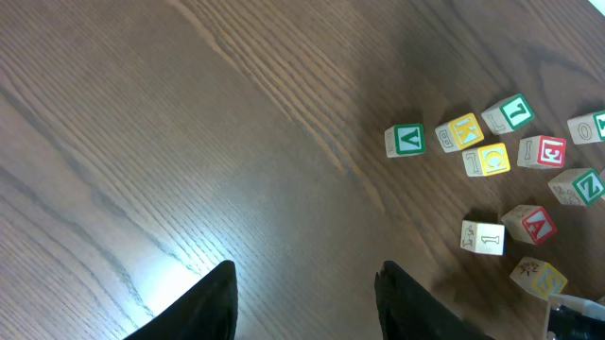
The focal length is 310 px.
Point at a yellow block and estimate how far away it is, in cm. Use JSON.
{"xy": [465, 128], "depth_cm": 31.2}
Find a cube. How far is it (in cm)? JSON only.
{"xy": [404, 136], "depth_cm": 30.8}
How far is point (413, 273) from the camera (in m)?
0.33
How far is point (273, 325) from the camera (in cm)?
32.1
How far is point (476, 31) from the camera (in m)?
0.35
